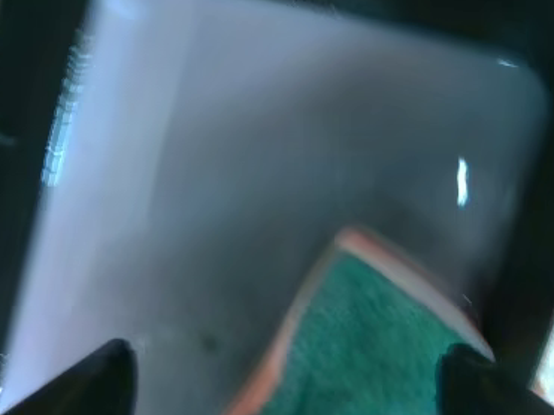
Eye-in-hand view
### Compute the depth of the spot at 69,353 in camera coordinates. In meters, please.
Maybe 0.201 m.

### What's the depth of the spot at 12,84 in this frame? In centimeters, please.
17.2 cm, roughly.

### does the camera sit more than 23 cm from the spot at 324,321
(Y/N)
N.

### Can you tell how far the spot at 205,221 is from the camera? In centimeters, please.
I'd estimate 18.2 cm.

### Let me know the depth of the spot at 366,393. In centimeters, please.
It's 13.7 cm away.

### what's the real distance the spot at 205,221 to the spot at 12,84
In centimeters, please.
roughly 8.4 cm

